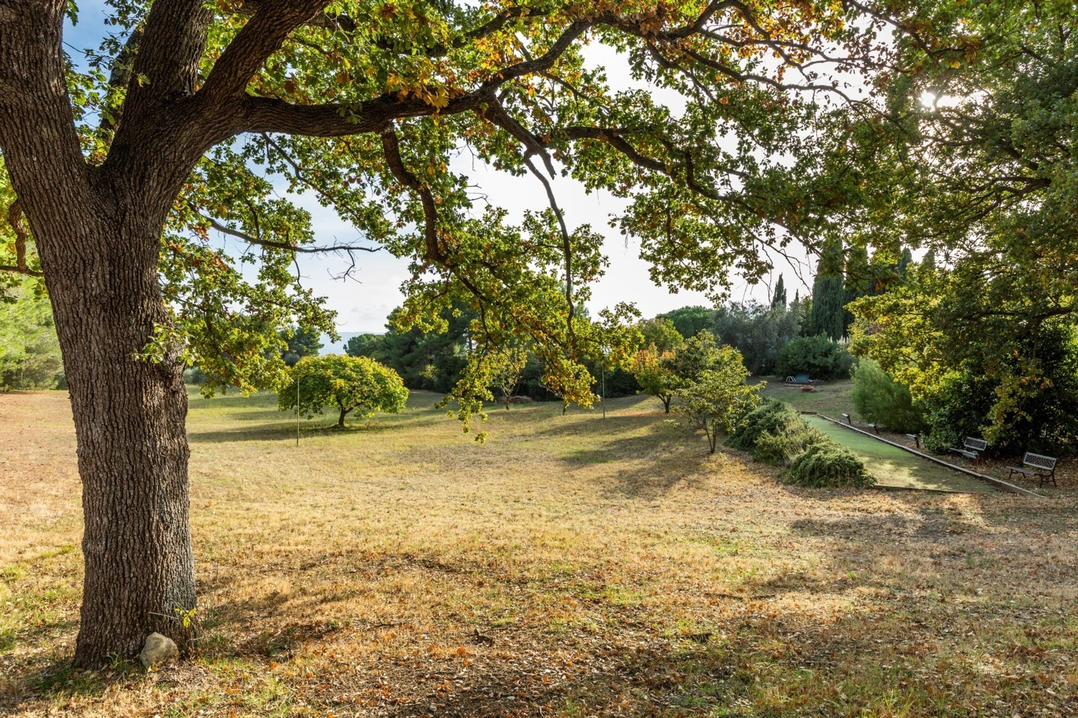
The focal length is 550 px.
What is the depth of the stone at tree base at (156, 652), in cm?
421.9
